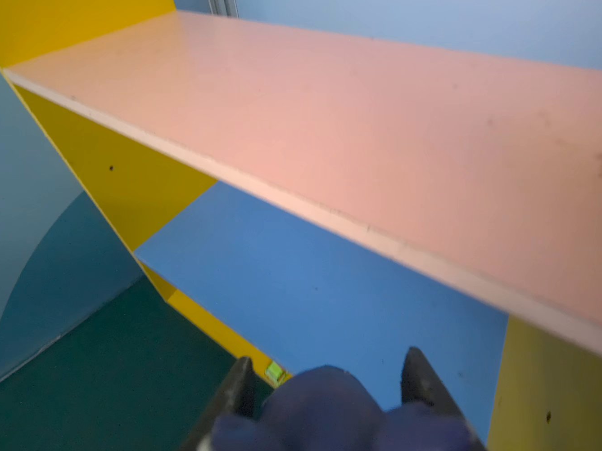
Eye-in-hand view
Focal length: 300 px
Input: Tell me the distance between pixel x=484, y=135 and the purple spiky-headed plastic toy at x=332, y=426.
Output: about 143 millimetres
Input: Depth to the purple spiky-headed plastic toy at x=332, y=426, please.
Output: about 69 millimetres
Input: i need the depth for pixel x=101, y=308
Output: about 592 millimetres
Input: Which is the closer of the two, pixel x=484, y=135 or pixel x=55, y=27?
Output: pixel x=484, y=135
